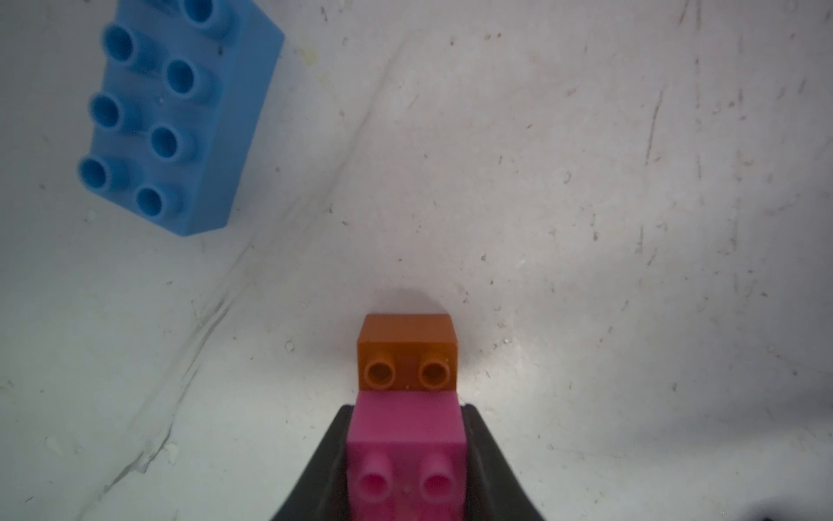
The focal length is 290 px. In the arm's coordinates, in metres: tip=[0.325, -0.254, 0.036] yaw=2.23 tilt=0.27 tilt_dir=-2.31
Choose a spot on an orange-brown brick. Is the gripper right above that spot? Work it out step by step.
Orange-brown brick: pixel (408, 356)
Spot straight below the gripper: (411, 422)
Offset right in the picture ≈ -0.001 m
Offset up in the picture ≈ 0.022 m
Picture right, in the arm's axes = (cos(yaw), sin(yaw)) = (cos(2.23), sin(2.23)) = (-0.612, 0.790)
Picture up, in the arm's axes = (-sin(yaw), cos(yaw)) = (-0.790, -0.612)
Move = offset right · picture right + offset up · picture up = -0.001 · (-0.612, 0.790) + 0.022 · (-0.790, -0.612) = (-0.017, -0.014) m
Goal = tip + move = (0.325, -0.254) + (-0.017, -0.014) = (0.308, -0.268) m
Distance to move = √((-0.017)² + (-0.014)²) = 0.022 m
Lined up (within 0.02 m)? 0.022 ≥ 0.02, so no
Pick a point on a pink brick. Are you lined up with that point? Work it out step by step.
Pink brick: pixel (406, 434)
Spot straight below the gripper: (411, 422)
Offset right in the picture ≈ 0.000 m
Offset up in the picture ≈ 0.010 m, after correcting for the viewing angle (in raw pixels, the point is below the landing spot)
Picture right, in the arm's axes = (cos(yaw), sin(yaw)) = (cos(2.23), sin(2.23)) = (-0.612, 0.790)
Picture up, in the arm's axes = (-sin(yaw), cos(yaw)) = (-0.790, -0.612)
Move = offset right · picture right + offset up · picture up = 0.000 · (-0.612, 0.790) + 0.010 · (-0.790, -0.612) = (-0.008, -0.006) m
Goal = tip + move = (0.325, -0.254) + (-0.008, -0.006) = (0.317, -0.260) m
Distance to move = √((-0.008)² + (-0.006)²) = 0.010 m
Lined up (within 0.02 m)? 0.010 < 0.02, so yes
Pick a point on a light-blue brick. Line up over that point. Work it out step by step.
Light-blue brick: pixel (175, 117)
Spot straight below the gripper: (411, 422)
Offset right in the picture ≈ -0.063 m
Offset up in the picture ≈ 0.087 m
Picture right, in the arm's axes = (cos(yaw), sin(yaw)) = (cos(2.23), sin(2.23)) = (-0.612, 0.790)
Picture up, in the arm's axes = (-sin(yaw), cos(yaw)) = (-0.790, -0.612)
Move = offset right · picture right + offset up · picture up = -0.063 · (-0.612, 0.790) + 0.087 · (-0.790, -0.612) = (-0.030, -0.103) m
Goal = tip + move = (0.325, -0.254) + (-0.030, -0.103) = (0.295, -0.357) m
Distance to move = √((-0.030)² + (-0.103)²) = 0.107 m
Lined up already (within 0.02 m)? 0.107 ≥ 0.02, so no
